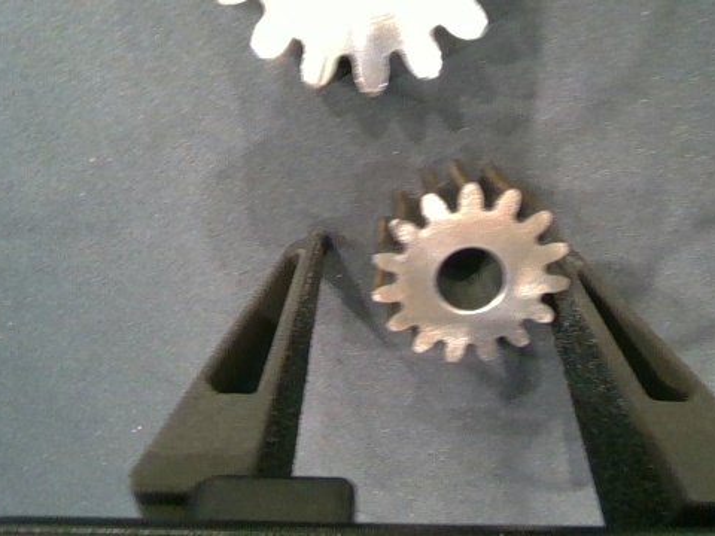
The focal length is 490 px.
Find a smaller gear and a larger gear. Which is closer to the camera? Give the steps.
Smaller gear: pixel (471, 285), depth ~ 11.7 cm
Larger gear: pixel (362, 30), depth ~ 8.1 cm
Compare the depths: 8.1 < 11.7
Closer: larger gear
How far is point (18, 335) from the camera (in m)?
0.14
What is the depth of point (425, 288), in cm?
10.8
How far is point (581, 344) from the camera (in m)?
0.10
